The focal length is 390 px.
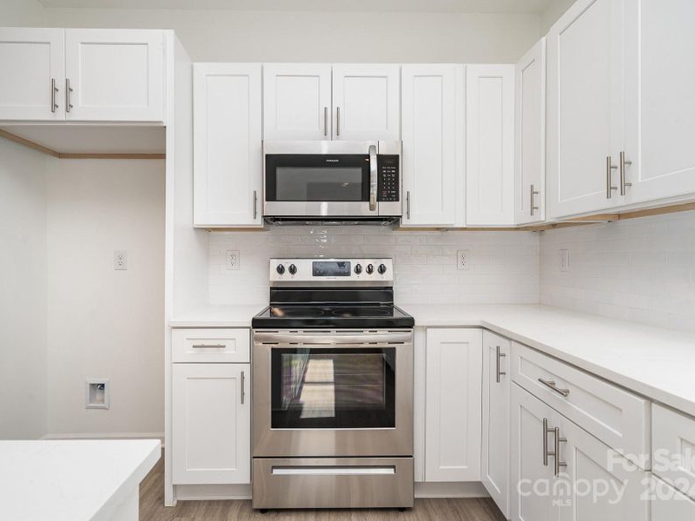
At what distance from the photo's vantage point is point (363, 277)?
7.70ft

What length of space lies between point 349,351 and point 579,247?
1.40 metres

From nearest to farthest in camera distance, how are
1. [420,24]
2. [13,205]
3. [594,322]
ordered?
[594,322] → [13,205] → [420,24]

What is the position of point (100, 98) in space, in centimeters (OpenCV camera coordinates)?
(-119, -78, 184)

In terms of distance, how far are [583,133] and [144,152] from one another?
2376 millimetres

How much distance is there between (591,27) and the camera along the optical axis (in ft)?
5.09

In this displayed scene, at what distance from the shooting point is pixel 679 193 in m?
1.17

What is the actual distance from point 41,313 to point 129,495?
2.35 metres

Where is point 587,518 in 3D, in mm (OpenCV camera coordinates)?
(714, 770, 1164)

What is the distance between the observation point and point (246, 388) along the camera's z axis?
1.86m

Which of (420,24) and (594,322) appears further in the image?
(420,24)

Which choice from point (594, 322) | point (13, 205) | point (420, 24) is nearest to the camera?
point (594, 322)

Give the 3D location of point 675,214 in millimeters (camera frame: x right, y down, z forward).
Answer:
(1290, -179, 1546)

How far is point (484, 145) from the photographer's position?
221cm

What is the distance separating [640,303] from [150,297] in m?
2.64

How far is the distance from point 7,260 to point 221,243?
112 centimetres

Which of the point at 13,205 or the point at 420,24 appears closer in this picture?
the point at 13,205

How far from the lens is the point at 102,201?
7.91ft

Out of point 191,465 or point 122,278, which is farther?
point 122,278

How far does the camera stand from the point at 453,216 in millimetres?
2211

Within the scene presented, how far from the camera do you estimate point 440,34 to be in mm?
2527

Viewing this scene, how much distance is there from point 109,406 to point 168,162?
1.64m

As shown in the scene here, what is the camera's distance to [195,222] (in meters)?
2.14
